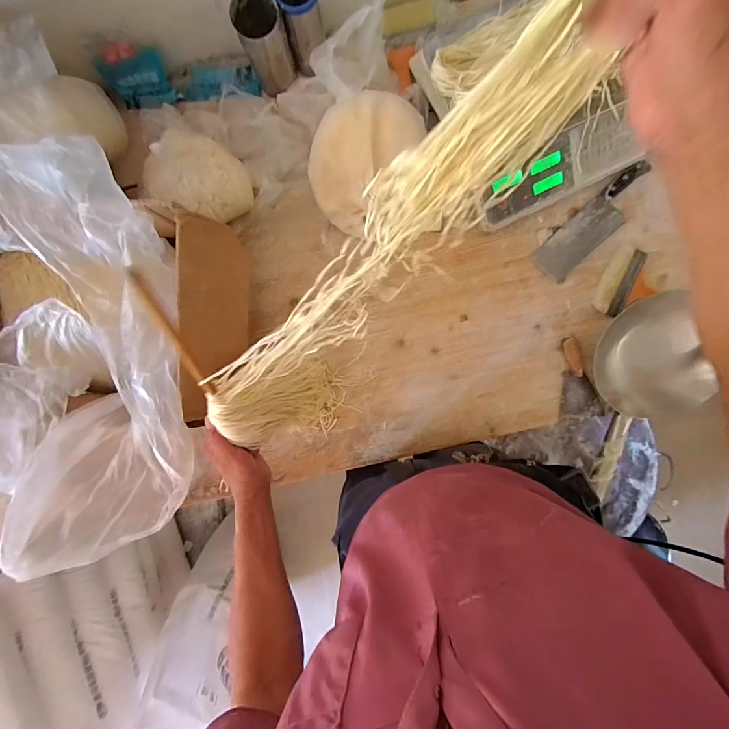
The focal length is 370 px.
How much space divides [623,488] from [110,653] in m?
1.441

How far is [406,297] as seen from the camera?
732 mm

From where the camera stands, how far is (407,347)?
2.441 ft

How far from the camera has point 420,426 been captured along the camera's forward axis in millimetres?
762

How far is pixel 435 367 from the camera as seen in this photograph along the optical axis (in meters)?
0.749

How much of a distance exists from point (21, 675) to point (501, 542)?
3.393 ft

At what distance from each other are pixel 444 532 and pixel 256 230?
62.5 cm

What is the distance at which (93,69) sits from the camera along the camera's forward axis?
0.650m

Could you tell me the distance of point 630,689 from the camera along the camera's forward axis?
0.595 feet

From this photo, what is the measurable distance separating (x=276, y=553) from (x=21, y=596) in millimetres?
675

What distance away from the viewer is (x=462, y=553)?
1.030 ft

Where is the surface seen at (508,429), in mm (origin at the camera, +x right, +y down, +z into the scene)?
(292, 131, 758)

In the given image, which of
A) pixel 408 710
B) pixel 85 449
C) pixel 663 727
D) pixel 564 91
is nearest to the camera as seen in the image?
pixel 663 727

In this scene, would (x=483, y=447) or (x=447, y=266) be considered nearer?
(x=483, y=447)

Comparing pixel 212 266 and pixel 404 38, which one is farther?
pixel 404 38

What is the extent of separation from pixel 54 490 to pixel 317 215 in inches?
23.57

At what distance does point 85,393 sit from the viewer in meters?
0.548

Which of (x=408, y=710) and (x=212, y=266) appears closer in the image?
(x=408, y=710)

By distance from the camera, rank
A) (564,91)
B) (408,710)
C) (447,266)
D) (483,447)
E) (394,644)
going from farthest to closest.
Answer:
1. (447,266)
2. (483,447)
3. (564,91)
4. (394,644)
5. (408,710)

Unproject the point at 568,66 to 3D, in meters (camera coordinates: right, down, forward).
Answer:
(0.154, -0.224, 0.281)

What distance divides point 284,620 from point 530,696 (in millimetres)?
371

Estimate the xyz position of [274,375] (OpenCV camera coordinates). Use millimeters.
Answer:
(-125, 16, 519)

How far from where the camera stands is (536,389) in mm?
754
